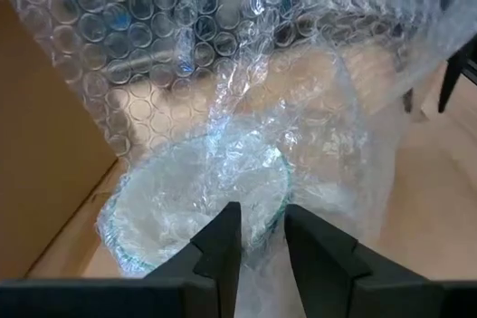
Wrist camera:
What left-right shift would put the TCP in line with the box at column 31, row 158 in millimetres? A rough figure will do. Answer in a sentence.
To line the gripper up with the box, it needs to move 197 millimeters to the left.
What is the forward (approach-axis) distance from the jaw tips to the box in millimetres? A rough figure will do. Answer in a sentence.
Measured along the approach axis, the fingertips are short of the box by 152 millimeters.
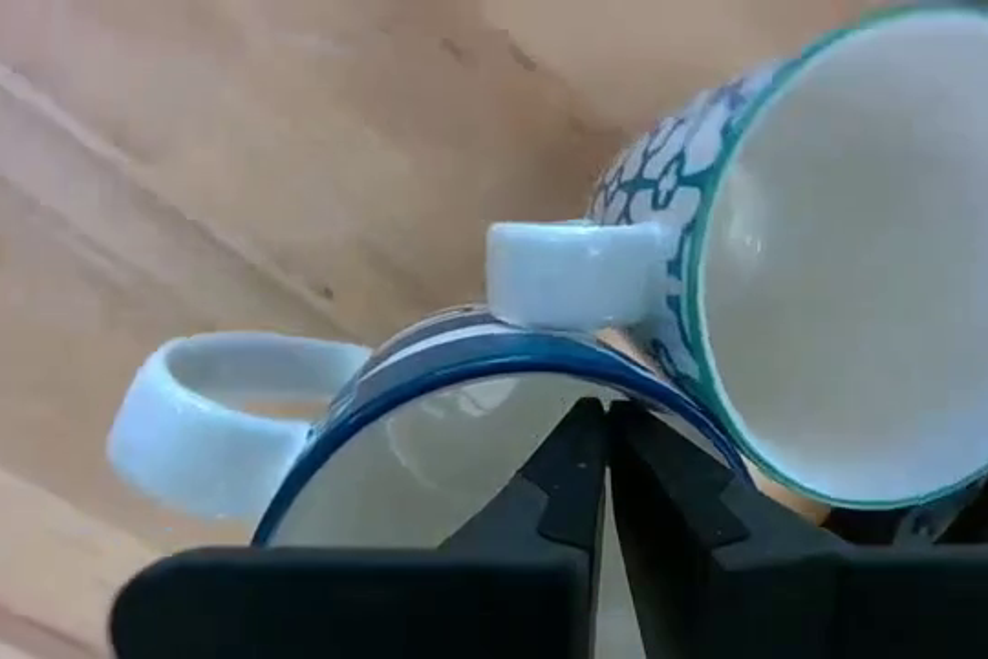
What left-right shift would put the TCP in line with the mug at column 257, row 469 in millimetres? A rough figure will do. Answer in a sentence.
To line the gripper up with the mug at column 257, row 469, it needs to move 63 millimeters to the left.
